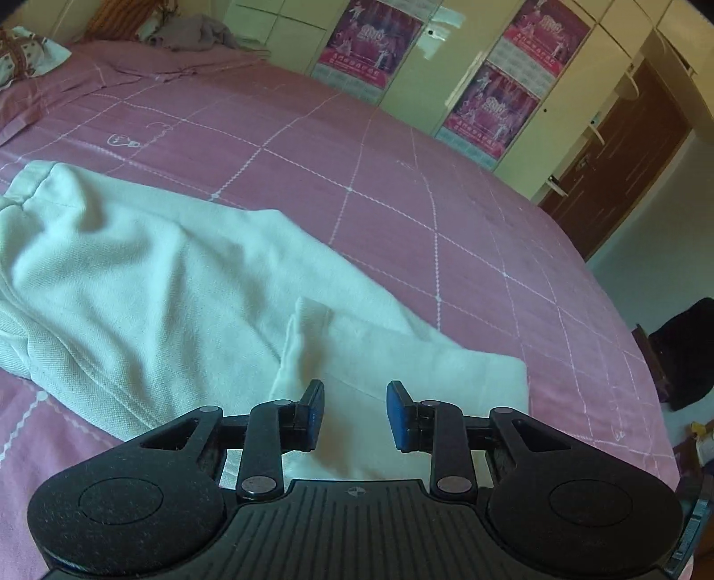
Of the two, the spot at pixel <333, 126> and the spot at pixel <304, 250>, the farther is the spot at pixel <333, 126>.
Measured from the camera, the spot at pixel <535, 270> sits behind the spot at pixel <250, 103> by 9.4 cm.
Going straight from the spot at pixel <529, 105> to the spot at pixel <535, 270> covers 142.6 cm.
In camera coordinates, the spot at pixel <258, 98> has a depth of 66.1 cm.
